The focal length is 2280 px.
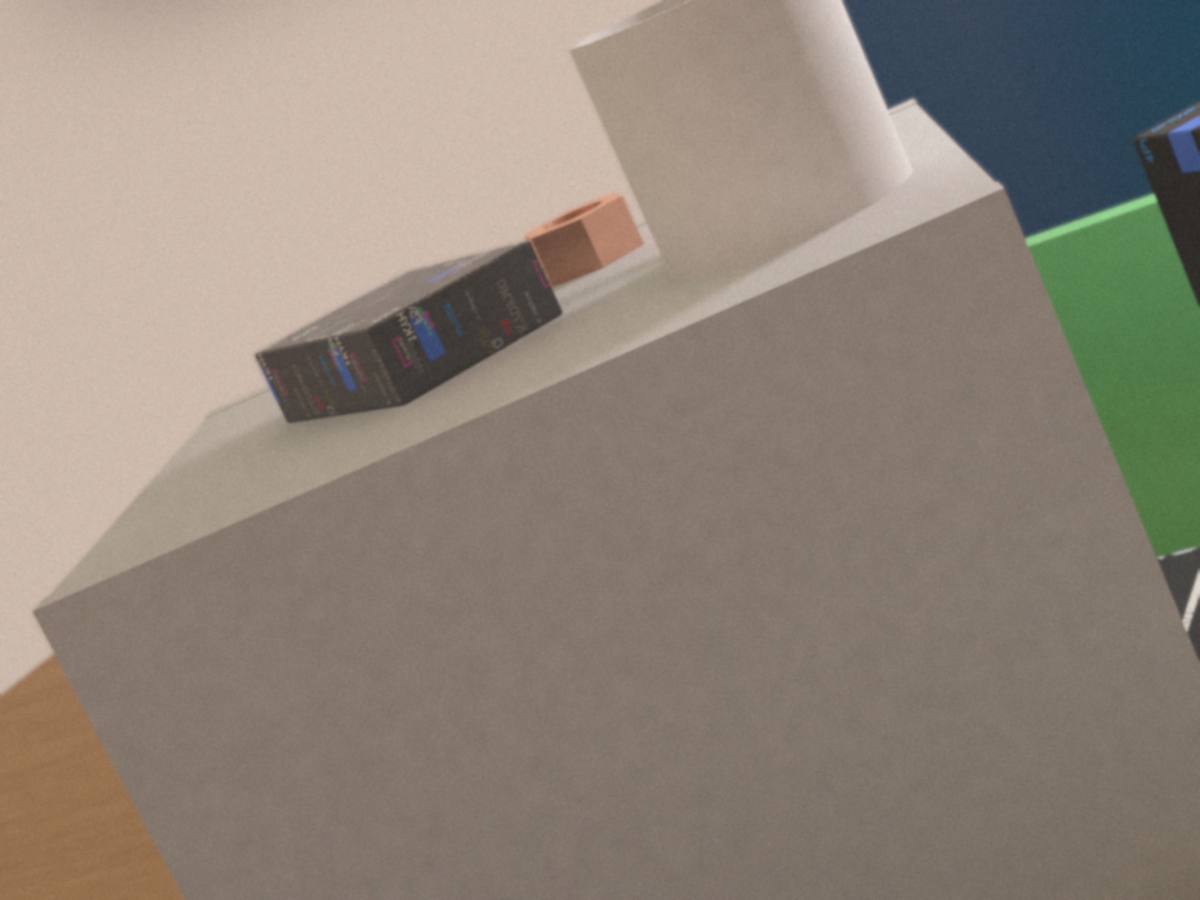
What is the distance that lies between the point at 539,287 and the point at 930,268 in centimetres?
17.1

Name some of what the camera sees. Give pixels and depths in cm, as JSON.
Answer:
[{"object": "nut", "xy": [585, 239], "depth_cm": 85.1}, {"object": "box", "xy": [409, 334], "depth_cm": 75.7}]

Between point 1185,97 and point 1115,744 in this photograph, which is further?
point 1185,97

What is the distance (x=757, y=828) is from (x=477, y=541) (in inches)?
4.94

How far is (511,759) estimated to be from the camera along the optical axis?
70.2 cm

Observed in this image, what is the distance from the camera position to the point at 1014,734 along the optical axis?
2.276 feet

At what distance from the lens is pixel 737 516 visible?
680 mm

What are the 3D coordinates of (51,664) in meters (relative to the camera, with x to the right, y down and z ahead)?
(-1.511, 0.591, 6.272)

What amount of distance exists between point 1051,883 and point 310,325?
0.33 m

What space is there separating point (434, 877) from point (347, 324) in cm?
19.4

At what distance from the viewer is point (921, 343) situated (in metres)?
0.67

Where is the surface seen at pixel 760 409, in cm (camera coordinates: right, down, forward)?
(4.7, -1.2, 67.2)

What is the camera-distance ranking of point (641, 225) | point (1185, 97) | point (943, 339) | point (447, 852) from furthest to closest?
1. point (1185, 97)
2. point (641, 225)
3. point (447, 852)
4. point (943, 339)

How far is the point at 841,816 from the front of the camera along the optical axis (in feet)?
2.30

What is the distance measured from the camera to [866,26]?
1946 millimetres

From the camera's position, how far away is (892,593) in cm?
68.4

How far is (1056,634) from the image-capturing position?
2.249 ft

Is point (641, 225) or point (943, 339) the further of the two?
point (641, 225)
